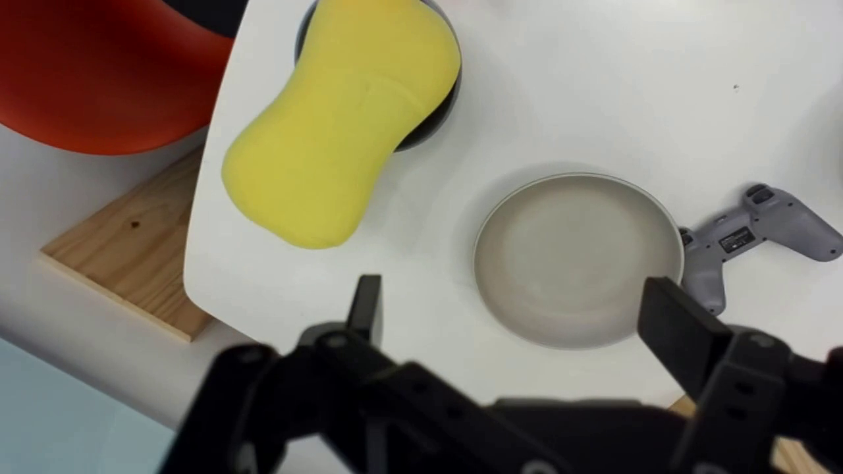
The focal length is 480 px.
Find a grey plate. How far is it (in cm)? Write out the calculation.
Location: (577, 236)
Endpoints: (512, 331), (635, 186)
Span in pixels = √((635 - 512)² + (331 - 186)²) = 190 px
Real span ≈ 22.3 cm
Distance = focal length · real span / span in pixels = 480 · 22.3 / 190 = 56.3 cm
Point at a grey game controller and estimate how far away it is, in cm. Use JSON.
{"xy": [771, 216], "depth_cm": 48.8}
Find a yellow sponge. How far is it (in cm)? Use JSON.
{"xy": [373, 78], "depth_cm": 38.7}
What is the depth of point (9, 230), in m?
0.759
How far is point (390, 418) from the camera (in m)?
0.089
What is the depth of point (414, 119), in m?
0.405
